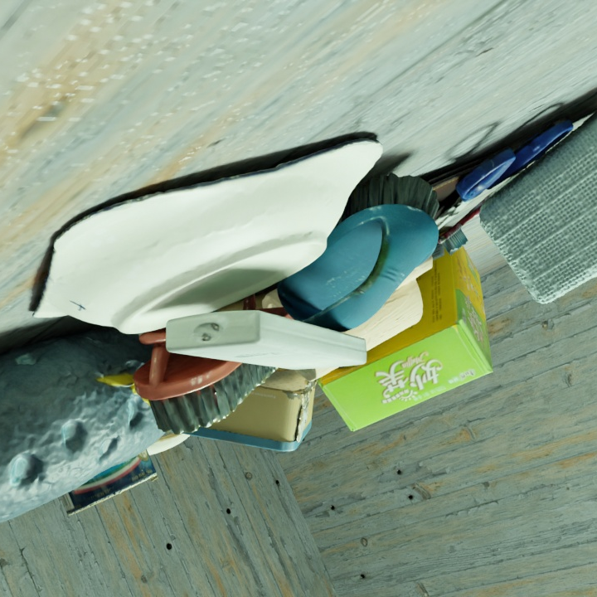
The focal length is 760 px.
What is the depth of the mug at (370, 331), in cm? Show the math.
Edge pixels: (260, 301), (432, 265)
True size across the line of sight ≈ 13.8 cm
Size in the image = √((432 - 260)² + (301 - 265)²) = 176 px
Depth = focal length · true size / size in the image = 760 · 13.8 / 176 = 59.6 cm
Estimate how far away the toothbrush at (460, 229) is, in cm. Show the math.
Edge pixels: (513, 177), (436, 256)
True size across the line of sight ≈ 8.9 cm
Size in the image = √((513 - 436)² + (256 - 177)²) = 110 px
Depth = focal length · true size / size in the image = 760 · 8.9 / 110 = 61.5 cm
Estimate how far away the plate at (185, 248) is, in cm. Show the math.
Edge pixels: (50, 257), (382, 153)
True size across the line of sight ≈ 17.4 cm
Size in the image = √((382 - 50)² + (257 - 153)²) = 348 px
Depth = focal length · true size / size in the image = 760 · 17.4 / 348 = 38.0 cm
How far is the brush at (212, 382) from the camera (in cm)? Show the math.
Edge pixels: (133, 374), (272, 373)
True size across the line of sight ≈ 8.7 cm
Size in the image = √((272 - 133)² + (374 - 373)²) = 139 px
Depth = focal length · true size / size in the image = 760 · 8.7 / 139 = 47.6 cm
